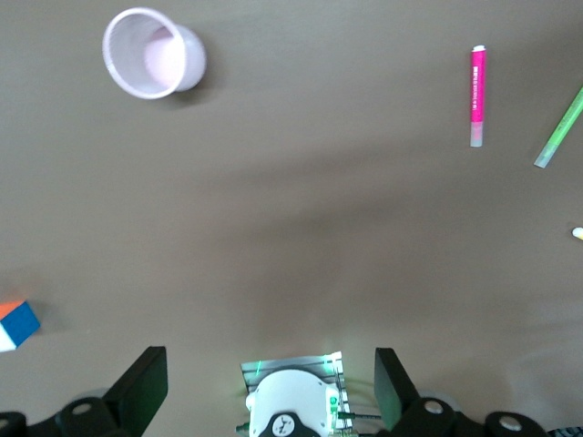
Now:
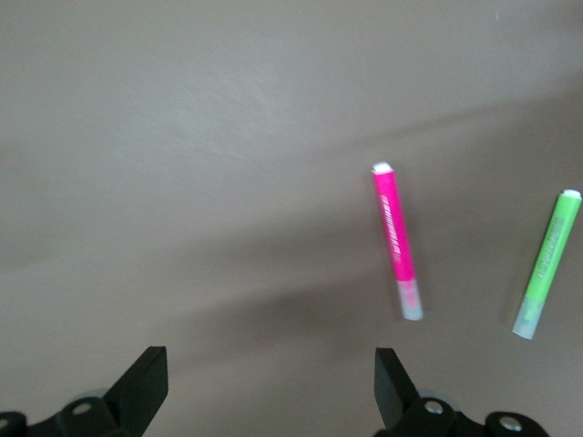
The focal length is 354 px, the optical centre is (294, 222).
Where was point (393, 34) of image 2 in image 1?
out of view
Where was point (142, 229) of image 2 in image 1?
[331, 73]
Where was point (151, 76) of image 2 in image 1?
out of view
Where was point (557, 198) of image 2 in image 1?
out of view
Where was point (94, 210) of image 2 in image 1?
[306, 59]
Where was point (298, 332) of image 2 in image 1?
[407, 147]
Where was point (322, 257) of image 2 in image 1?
[430, 102]
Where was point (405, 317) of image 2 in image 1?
[471, 145]
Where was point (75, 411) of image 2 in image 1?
on the gripper
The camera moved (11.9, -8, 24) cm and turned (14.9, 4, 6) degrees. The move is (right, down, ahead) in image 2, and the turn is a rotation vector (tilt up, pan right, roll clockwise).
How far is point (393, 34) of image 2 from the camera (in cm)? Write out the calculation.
In image 1: out of view, so can't triangulate
Depth ≈ 26.8 cm
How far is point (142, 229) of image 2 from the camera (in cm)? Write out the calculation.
In image 1: (331, 73)
Lens distortion: small
Without the rotation = (331, 73) rotated by (-14.9, -4, -6) degrees = (294, 171)
Shift in x = 294 - 142 = 152 px
Pixels from centre = 294 - 294 = 0 px
Depth = (focal length · move right - pixels from centre · move ahead) / shift = (354 · 11.9 - 0 · 24) / 152 = (4212.6 - 0) / 152 = 4212.6 / 152 = 27.7 cm
